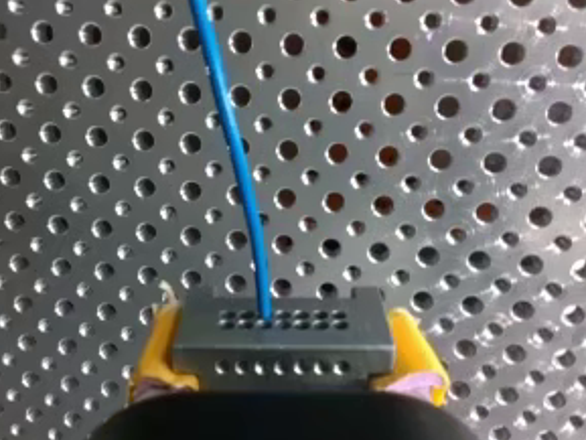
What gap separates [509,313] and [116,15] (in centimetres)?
20.0

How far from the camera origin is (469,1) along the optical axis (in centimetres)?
22.7

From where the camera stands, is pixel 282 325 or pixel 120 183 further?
pixel 120 183

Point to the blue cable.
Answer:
(234, 153)

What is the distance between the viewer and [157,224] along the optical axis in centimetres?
26.3

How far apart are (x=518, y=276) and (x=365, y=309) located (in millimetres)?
144

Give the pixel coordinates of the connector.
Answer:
(280, 335)

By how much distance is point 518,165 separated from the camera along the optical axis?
0.240 m

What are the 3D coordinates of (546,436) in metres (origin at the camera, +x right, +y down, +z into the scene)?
(0.113, 0.097, 0.274)

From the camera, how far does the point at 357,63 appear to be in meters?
0.235

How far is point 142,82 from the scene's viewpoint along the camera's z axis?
249 millimetres

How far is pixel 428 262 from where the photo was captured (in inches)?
10.11

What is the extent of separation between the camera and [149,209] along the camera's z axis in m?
0.261

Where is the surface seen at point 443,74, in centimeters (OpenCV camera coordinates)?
(5.6, -5.5, 23.3)

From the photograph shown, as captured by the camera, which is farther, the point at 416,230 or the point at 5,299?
the point at 5,299

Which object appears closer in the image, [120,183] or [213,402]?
[213,402]

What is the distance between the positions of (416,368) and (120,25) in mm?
184

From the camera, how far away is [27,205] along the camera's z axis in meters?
0.267

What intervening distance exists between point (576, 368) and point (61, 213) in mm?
231
